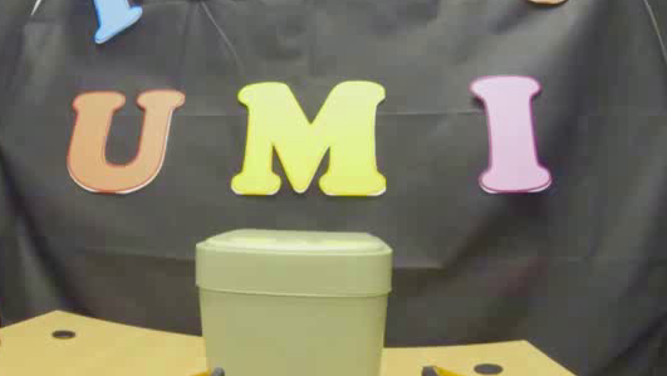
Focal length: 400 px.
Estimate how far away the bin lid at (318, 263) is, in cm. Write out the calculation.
Real size ~ 19.5 cm
Endpoints: (196, 259), (391, 266)
Apparent size = sqrt((391 - 196)**2 + (266 - 259)**2) = 195 px
Depth = focal length * real size / apparent size = 400 * 19.5 / 195 = 40.0 cm
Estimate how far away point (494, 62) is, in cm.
84.8
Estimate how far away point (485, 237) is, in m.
0.829
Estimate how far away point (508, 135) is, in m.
0.818
